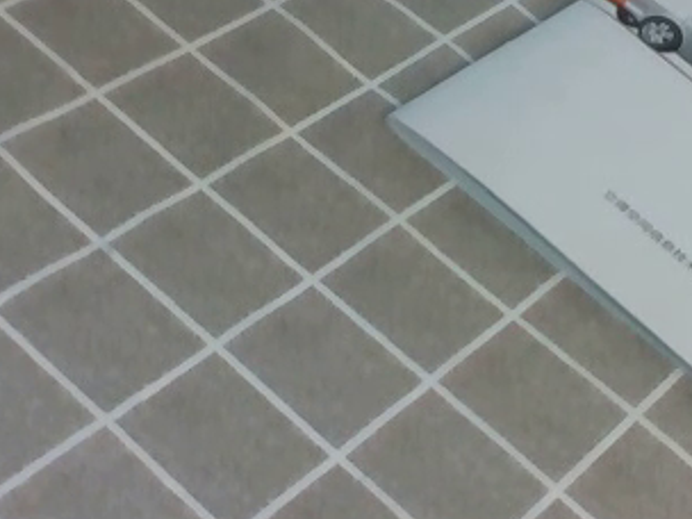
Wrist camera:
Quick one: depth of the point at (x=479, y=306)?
~16.7 in
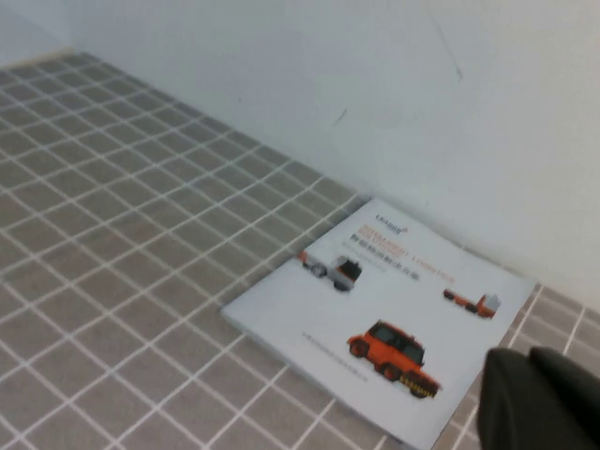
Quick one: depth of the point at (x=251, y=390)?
~18.2 in
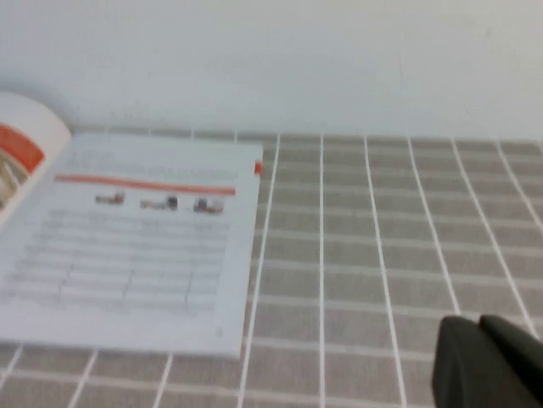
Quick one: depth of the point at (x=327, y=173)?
~21.2 in
